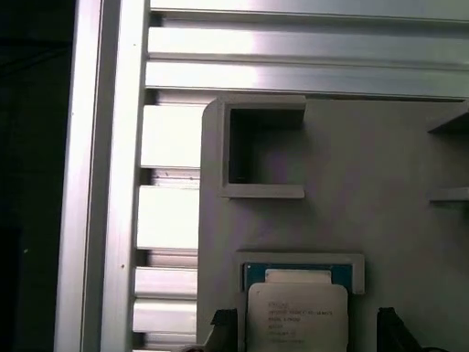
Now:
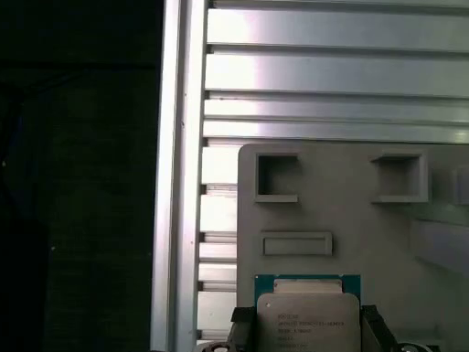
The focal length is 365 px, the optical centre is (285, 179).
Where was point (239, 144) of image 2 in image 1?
[206, 101]
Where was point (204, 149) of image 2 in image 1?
[147, 108]
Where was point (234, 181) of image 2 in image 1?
[197, 163]
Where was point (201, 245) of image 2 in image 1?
[139, 273]
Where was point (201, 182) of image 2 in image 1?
[141, 162]
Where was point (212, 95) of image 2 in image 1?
[163, 20]
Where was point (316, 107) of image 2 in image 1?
[336, 41]
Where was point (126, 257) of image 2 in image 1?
hidden
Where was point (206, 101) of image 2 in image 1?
[151, 30]
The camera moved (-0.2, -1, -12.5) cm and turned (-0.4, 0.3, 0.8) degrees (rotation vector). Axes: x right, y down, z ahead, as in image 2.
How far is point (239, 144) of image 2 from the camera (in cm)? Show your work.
Same point in image 1: (206, 101)
Lens distortion: small
With the camera's turn undone = (206, 101) rotated by (0.4, -0.3, -0.8) degrees = (203, 99)
Disparity in y = 99 - 144 = -45 px
Pixels from centre = 99 - 179 = -80 px
Depth = (focal length × move down - pixels from centre × move ahead) / disparity = (365 × (-1) - (-80) × (-12.5)) / (-45) = (-365 - 1000) / (-45) = -1365 / (-45) = 30.3 cm
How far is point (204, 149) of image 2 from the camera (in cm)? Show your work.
Same point in image 1: (147, 108)
Lens distortion: small
With the camera's turn undone = (147, 108) rotated by (0.4, -0.3, -0.8) degrees = (144, 107)
Disparity in x = 144 - 204 = -60 px
Pixels from centre = 144 - 285 = -141 px
Depth = (focal length × move right - pixels from centre × move ahead) / disparity = (365 × (-0.2) - (-141) × (-12.5)) / (-60) = (-73 - 1762.5) / (-60) = -1835.5 / (-60) = 30.6 cm
